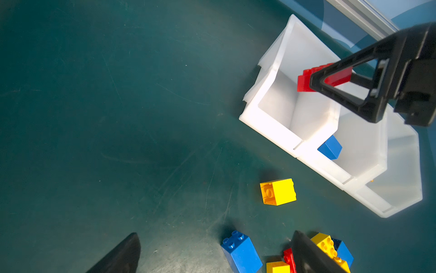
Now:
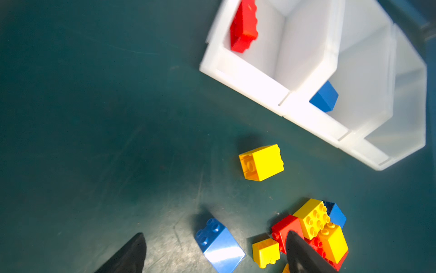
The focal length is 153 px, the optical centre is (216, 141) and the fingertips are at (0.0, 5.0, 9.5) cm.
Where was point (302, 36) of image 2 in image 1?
[312, 103]
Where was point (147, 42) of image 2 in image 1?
[204, 97]
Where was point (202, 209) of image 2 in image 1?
[228, 222]
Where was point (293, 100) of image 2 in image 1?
[305, 146]
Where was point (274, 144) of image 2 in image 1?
[289, 178]
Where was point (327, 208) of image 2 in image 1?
[334, 243]
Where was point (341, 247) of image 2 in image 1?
out of view
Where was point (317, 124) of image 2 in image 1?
[324, 168]
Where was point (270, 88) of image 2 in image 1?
[287, 136]
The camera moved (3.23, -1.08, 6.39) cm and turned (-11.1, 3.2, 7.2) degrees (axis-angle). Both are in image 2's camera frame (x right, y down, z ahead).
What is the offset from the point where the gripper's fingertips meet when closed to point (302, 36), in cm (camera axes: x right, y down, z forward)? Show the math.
In image 1: (312, 103)
Lens distortion: small, but non-square pixels can throw off triangulation
Estimated depth ≈ 20.1 cm
Right of the camera ≈ 11.4 cm
Down from the camera ≈ -13.0 cm
Offset = (right, down, depth) - fingertips = (11.4, -13.0, 20.1) - (0.0, 5.0, 9.5) = (11.4, -18.0, 10.6) cm
Between the fingers? no
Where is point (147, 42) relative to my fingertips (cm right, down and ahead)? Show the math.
In image 1: (204, 97)
Lens distortion: small
Corrected for the turn = (204, 97) rotated by (11.1, -3.2, -7.2) degrees = (186, 65)
Shift in x = 186 - 147 = 39 px
Pixels from centre = 186 - 216 = -30 px
Depth = (focal length · move right - pixels from centre · move ahead) / shift = (153 · 3.23 - (-30) · 6.39) / 39 = (494.19 - (-191.7)) / 39 = 685.89 / 39 = 17.6 cm
Right of the camera ≈ -8.0 cm
Down from the camera ≈ -10.7 cm
Offset = (right, down, depth) - fingertips = (-8.0, -10.7, 17.6) - (0.0, 5.0, 9.5) = (-8.0, -15.7, 8.1) cm
Between the fingers? no
